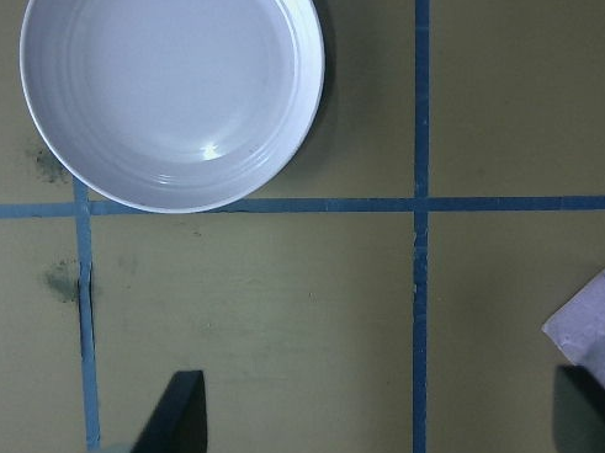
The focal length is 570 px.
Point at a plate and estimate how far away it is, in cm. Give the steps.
Position in the image: (173, 57)
Edges: (20, 57), (323, 57)
Size in the image = 323 - 20 = 303 px
True size ≈ 19.7 cm
Distance = focal length · true size / size in the image = 570 · 19.7 / 303 = 37.1 cm
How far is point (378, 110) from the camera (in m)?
0.392
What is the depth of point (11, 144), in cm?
40.0
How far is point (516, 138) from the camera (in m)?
0.392
